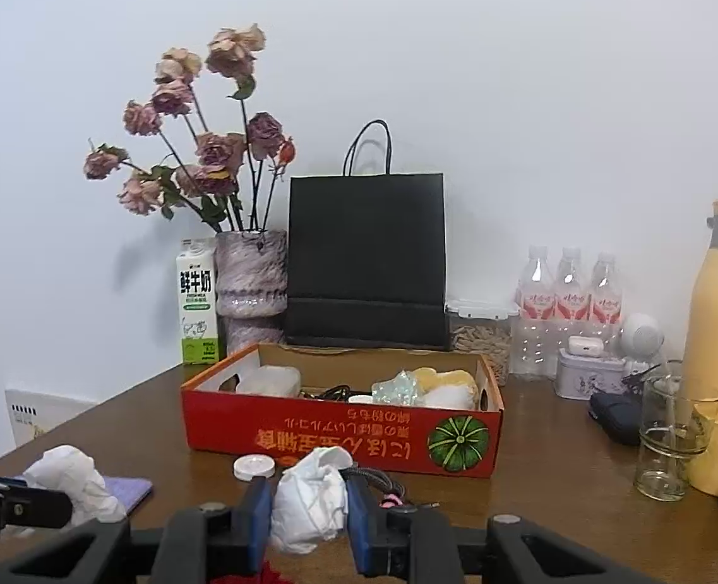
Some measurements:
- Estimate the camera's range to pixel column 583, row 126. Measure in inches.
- Roughly 28.7 inches.
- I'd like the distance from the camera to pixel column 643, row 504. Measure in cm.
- 35.4 centimeters from the camera.
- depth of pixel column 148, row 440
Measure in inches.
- Depth: 19.2 inches.
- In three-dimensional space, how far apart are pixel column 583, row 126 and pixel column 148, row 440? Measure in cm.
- About 83.3 centimeters apart.
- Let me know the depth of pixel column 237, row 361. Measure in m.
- Maybe 0.607 meters.
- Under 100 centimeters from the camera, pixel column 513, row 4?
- Yes.
